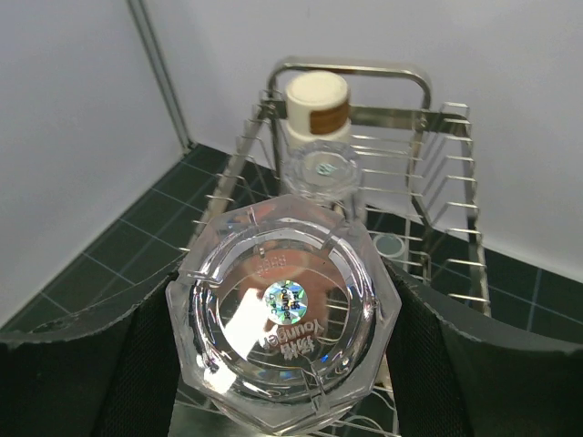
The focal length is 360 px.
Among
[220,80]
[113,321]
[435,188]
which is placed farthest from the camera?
[220,80]

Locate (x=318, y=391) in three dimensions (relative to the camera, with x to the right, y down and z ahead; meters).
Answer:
(0.007, 0.047, 0.095)

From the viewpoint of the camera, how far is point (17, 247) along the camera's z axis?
2.292ft

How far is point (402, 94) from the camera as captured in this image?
59.9 cm

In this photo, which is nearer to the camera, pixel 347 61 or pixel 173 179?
pixel 347 61

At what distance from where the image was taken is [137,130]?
85.5 centimetres

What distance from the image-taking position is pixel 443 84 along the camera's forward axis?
1.826 ft

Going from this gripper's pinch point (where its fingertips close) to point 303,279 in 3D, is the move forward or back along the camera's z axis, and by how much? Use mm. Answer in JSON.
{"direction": "back", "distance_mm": 45}

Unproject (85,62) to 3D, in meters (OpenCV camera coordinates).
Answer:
(-0.404, -0.303, 0.687)

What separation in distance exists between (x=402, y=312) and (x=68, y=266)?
2.728 ft

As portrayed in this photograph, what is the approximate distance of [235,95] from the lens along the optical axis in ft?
2.618

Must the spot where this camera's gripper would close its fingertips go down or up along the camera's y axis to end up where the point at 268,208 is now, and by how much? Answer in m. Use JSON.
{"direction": "up", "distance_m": 0.021}

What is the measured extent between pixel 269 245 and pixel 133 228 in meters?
0.785

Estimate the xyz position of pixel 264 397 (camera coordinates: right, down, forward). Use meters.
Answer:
(-0.008, 0.048, 0.095)

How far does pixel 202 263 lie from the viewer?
0.108 m

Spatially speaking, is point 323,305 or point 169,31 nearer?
point 323,305

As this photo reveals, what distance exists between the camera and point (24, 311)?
69.5 centimetres

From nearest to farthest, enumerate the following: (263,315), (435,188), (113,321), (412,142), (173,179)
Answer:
(113,321)
(263,315)
(412,142)
(435,188)
(173,179)

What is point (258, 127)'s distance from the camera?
423mm

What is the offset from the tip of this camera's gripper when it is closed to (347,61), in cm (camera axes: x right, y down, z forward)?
(6.6, -19.9, 26.0)

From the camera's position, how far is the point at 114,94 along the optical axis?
0.766 m

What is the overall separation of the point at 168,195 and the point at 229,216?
0.806m

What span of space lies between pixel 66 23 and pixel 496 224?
886 millimetres

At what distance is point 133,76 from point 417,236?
714mm

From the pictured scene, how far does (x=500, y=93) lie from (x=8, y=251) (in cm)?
91.2

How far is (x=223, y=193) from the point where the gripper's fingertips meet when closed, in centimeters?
22.7

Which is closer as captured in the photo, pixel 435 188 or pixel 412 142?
pixel 412 142
